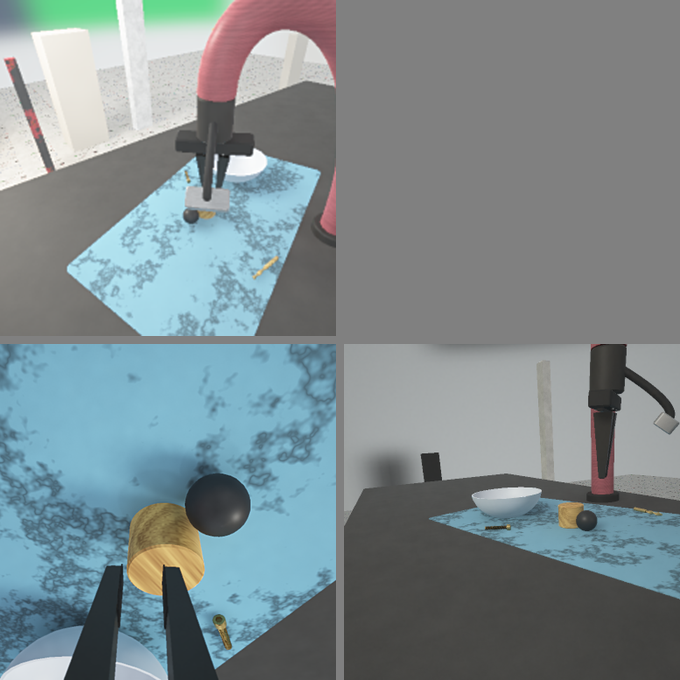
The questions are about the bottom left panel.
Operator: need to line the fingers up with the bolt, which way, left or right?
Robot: Right.
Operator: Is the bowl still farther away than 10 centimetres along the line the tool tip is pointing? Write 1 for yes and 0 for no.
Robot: 0
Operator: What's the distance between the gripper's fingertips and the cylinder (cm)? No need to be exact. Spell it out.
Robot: Six centimetres.
